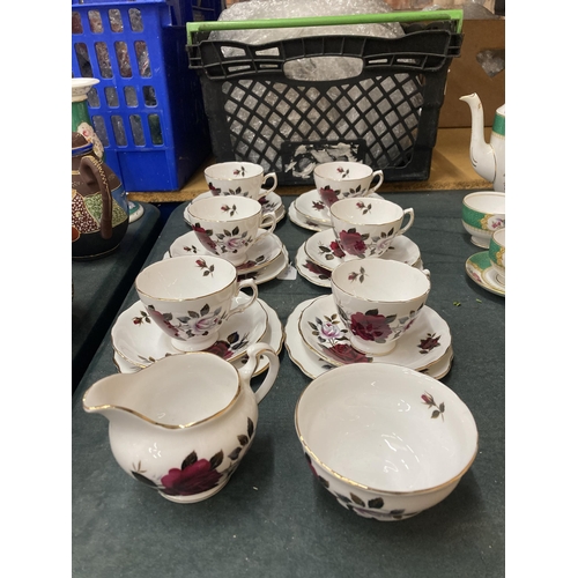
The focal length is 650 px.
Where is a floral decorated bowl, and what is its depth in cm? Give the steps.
Position in the image: (385, 439)
Endpoints: (295, 409), (471, 465)
Apparent span = sqrt((471 - 295)^2 + (465 - 409)^2) = 185 px
True span ≈ 13.1 cm
Distance = focal length * true span / apparent span = 650 * 13.1 / 185 = 46.0 cm
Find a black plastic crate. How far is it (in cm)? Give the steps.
Position in the image: (328, 108)
Endpoints: (204, 101), (444, 89)
Apparent span = sqrt((444 - 204)^2 + (101 - 89)^2) = 240 px
True span ≈ 30.2 cm
Distance = focal length * true span / apparent span = 650 * 30.2 / 240 = 81.8 cm
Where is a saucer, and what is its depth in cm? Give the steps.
Position in the image: (238, 363)
Endpoints: (118, 369), (283, 334)
Apparent span = sqrt((283 - 118)^2 + (369 - 334)^2) = 169 px
True span ≈ 14.5 cm
Distance = focal length * true span / apparent span = 650 * 14.5 / 169 = 55.8 cm
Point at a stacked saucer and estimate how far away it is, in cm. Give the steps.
Position in the image: (229, 343)
Endpoints: (113, 343), (282, 330)
Apparent span = sqrt((282 - 113)^2 + (343 - 330)^2) = 169 px
True span ≈ 14.7 cm
Distance = focal length * true span / apparent span = 650 * 14.7 / 169 = 56.5 cm
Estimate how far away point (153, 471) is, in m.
0.42
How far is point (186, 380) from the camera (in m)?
0.49
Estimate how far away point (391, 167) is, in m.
0.87
